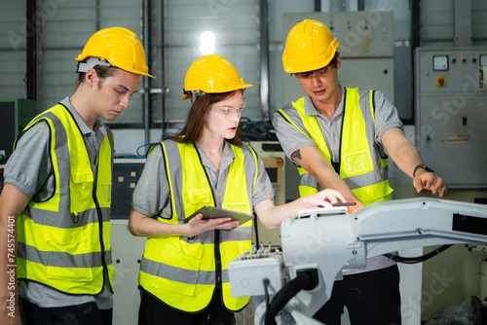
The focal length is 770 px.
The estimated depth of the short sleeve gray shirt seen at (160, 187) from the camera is 9.4 ft.
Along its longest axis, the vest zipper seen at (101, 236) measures 1.5 ft.
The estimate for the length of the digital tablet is 0.8 ft.
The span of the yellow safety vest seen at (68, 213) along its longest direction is 2.0 ft.
